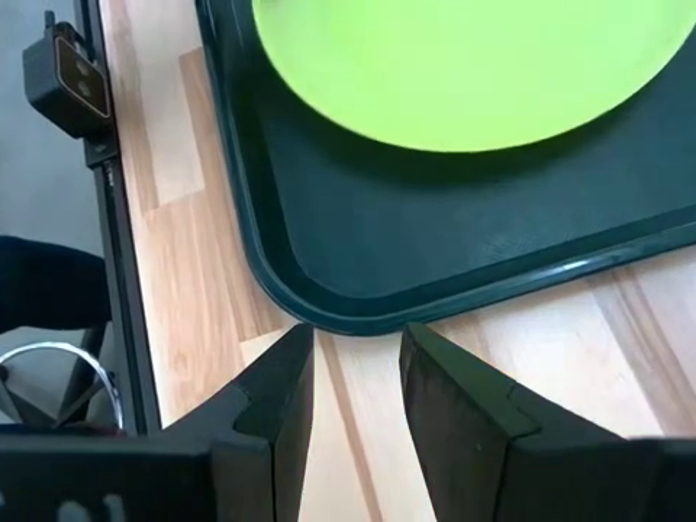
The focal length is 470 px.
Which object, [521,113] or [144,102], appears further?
[144,102]

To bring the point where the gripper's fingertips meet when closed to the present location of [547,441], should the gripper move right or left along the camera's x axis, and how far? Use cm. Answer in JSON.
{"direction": "right", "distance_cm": 2.1}

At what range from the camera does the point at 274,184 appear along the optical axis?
0.281 m

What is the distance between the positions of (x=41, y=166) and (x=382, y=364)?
63.16 inches

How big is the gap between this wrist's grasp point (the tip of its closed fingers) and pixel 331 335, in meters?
0.143

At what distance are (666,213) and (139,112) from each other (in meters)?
0.320

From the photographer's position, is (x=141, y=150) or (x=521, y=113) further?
(x=141, y=150)

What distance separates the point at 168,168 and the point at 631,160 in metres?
0.266

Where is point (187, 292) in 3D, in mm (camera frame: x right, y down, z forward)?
(-95, 18, 272)

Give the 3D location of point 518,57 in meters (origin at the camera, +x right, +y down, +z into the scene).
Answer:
(0.096, -0.116, 0.275)

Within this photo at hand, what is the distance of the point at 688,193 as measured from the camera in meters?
0.239

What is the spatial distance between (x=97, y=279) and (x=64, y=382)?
0.583 metres

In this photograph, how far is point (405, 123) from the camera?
0.265 m

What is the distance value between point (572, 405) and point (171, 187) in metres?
0.254

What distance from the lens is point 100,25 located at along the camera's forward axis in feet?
1.160

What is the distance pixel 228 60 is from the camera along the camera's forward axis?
0.308 meters

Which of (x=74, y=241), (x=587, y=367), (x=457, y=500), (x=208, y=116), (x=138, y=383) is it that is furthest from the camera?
(x=74, y=241)

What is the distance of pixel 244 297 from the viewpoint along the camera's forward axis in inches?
10.43

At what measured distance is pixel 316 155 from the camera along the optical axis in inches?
11.14

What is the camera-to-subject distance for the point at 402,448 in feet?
0.750

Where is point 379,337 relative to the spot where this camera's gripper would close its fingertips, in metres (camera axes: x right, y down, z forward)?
(0.013, 0.020, 0.137)

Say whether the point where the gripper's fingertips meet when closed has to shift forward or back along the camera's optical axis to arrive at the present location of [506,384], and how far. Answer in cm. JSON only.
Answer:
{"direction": "back", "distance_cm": 3.4}

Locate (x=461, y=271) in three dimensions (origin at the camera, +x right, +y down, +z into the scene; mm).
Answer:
(58, 6, 247)

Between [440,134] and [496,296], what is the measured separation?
0.094 m

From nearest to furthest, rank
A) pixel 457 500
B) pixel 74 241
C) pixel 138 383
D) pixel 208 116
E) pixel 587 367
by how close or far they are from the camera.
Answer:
pixel 457 500
pixel 587 367
pixel 138 383
pixel 208 116
pixel 74 241

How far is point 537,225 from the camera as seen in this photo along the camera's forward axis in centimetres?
24.7

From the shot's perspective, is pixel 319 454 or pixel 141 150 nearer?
pixel 319 454
